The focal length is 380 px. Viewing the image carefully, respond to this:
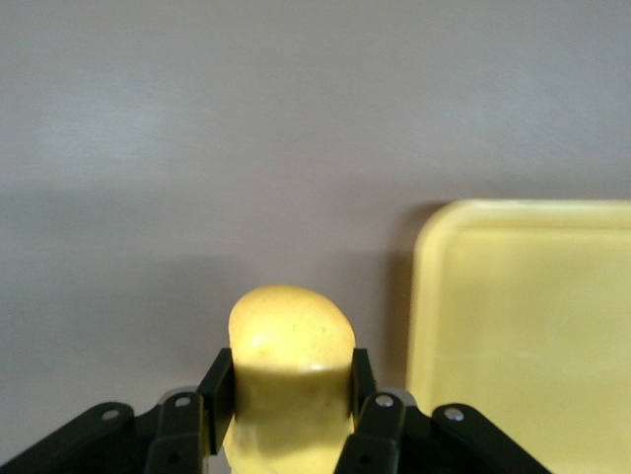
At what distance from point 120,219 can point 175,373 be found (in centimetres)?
12.4

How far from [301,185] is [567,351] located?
0.24m

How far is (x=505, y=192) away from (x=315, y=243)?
0.14 meters

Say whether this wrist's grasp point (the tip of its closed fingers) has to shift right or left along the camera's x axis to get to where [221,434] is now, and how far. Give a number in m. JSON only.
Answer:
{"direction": "left", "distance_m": 0.023}

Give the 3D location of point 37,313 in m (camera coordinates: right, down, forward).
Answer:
(-0.212, 0.054, 0.285)

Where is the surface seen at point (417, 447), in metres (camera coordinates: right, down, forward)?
(0.027, 0.057, 0.104)

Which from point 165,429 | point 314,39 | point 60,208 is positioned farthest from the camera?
point 60,208

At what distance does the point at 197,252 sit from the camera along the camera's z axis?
276mm

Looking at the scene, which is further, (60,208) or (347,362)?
(60,208)

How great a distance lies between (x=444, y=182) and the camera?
267 millimetres

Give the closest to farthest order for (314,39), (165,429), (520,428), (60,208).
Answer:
(165,429)
(314,39)
(60,208)
(520,428)

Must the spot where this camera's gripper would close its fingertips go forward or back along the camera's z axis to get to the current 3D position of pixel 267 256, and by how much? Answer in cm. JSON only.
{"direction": "forward", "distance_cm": 11.3}

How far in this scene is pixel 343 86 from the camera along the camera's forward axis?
0.26 metres

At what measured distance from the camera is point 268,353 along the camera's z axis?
13.5 cm

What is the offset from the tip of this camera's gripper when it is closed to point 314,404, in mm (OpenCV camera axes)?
(9, -4, -29)

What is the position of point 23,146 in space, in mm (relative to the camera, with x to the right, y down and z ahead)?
(-204, -65, 262)

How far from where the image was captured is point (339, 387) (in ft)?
0.46

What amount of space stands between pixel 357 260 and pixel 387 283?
0.095ft

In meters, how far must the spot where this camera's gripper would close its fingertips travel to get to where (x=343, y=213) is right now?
0.14

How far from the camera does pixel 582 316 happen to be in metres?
0.28

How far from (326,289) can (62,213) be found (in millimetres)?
197

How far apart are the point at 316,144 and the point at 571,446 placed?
313mm

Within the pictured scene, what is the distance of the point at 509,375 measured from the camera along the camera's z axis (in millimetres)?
294

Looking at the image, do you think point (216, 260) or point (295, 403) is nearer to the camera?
point (295, 403)

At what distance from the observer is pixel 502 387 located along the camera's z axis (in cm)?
29.6

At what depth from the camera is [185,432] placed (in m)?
0.10

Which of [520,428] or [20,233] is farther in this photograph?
[520,428]
